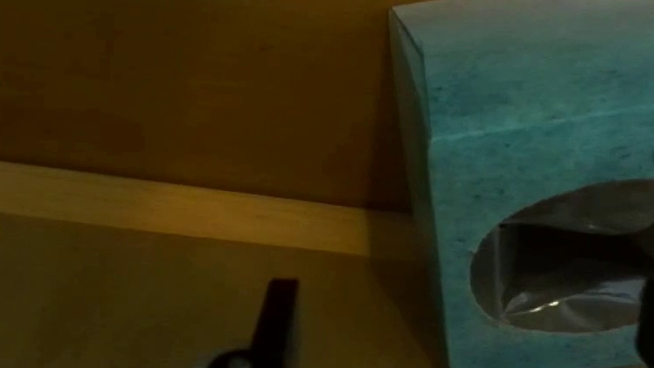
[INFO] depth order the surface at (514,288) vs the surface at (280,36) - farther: surface at (280,36)
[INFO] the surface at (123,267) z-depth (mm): 283
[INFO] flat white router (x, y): No flat white router in this image.
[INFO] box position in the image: (576,74)
